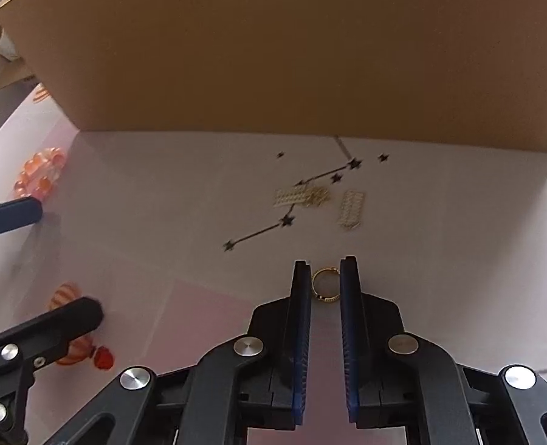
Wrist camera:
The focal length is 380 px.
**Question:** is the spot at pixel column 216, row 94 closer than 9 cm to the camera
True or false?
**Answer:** False.

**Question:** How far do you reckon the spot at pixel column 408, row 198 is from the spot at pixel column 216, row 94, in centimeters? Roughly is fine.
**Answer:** Approx. 9 cm.

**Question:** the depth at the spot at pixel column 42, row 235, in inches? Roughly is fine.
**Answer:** Approx. 8 in.

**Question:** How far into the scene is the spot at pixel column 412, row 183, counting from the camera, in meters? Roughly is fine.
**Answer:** Approx. 0.14 m.

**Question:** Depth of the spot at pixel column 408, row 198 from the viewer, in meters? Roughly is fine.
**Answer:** Approx. 0.13 m.

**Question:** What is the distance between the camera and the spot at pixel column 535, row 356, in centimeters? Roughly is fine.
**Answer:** Approx. 9 cm.

